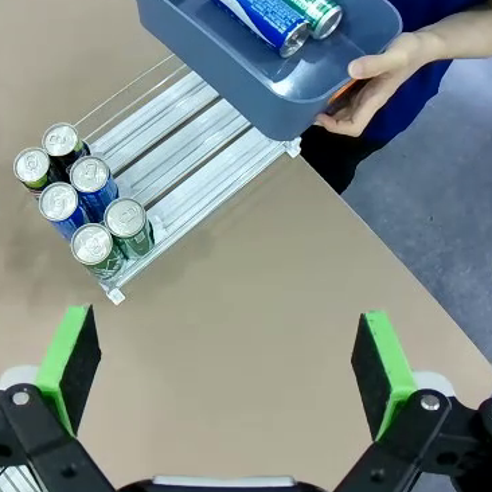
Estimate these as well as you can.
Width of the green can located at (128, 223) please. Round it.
5 cm
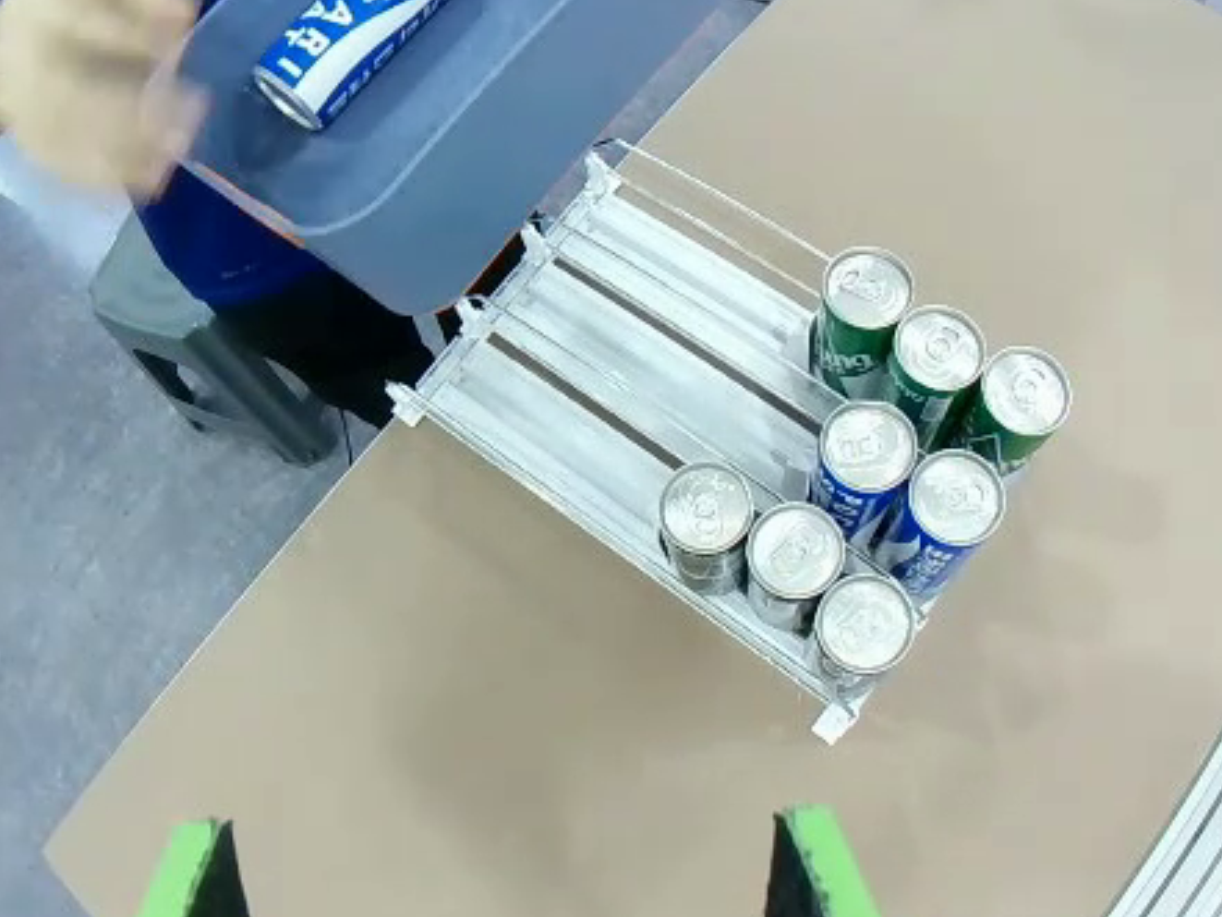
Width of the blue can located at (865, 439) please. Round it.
5 cm
